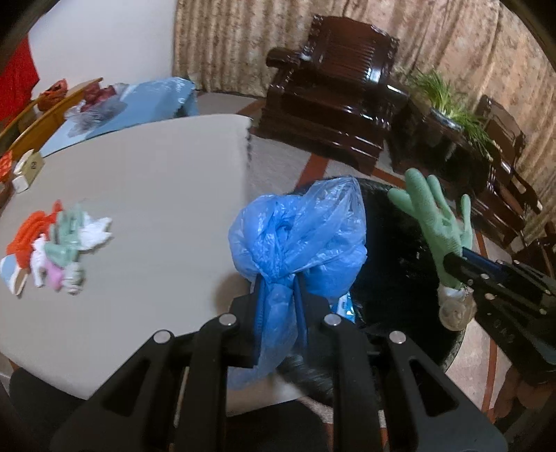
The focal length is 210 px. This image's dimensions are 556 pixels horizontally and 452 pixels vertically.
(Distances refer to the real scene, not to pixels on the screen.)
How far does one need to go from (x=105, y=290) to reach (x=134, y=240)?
0.276ft

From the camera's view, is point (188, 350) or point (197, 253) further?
point (197, 253)

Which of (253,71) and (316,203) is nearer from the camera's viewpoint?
(316,203)

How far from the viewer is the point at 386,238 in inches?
14.55

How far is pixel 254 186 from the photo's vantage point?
41.74 inches

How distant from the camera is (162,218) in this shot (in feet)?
0.91

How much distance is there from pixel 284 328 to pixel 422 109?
5.448ft

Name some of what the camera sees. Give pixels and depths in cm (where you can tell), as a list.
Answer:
- black bin (392, 250): 36.9 cm
- tissue box (27, 170)
- grey table (156, 181): 32.2 cm
- crumpled blue plastic bag (298, 236): 11.5 cm

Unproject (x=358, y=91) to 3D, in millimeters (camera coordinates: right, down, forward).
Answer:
(608, -1058, 1327)

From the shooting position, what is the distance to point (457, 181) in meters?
1.20

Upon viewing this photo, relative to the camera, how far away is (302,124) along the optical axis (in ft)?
3.88

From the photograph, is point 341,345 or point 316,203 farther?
point 316,203

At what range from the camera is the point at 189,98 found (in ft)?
2.75

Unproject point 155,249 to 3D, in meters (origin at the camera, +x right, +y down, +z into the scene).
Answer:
(-0.164, 0.028, 0.247)

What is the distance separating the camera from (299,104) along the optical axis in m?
1.10

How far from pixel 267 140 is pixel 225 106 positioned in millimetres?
722

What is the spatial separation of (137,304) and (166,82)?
95.3 cm

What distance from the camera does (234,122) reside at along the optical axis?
474 millimetres
